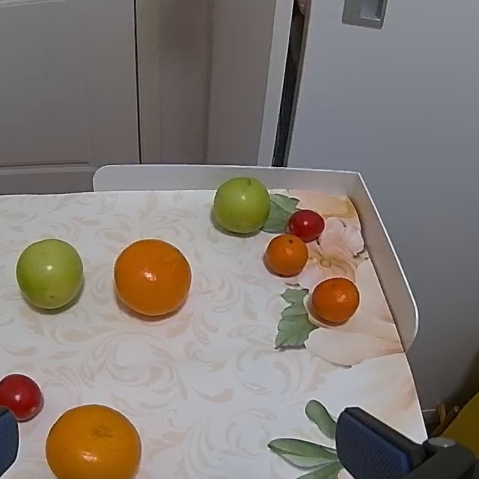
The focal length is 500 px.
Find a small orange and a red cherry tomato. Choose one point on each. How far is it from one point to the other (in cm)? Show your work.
Small orange: pixel (286, 252), depth ≈ 41.7 cm
Red cherry tomato: pixel (20, 394), depth ≈ 32.4 cm
Gap across the image ≈ 22.7 cm
Depth gap = 41.7 − 32.4 = 9.3 cm
Straight-line distance = √(gap across the image² + depth gap²) = √(22.7² + 9.3²) = 24.5 cm
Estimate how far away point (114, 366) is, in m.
0.367
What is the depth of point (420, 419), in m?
0.330
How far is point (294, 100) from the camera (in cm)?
50.4
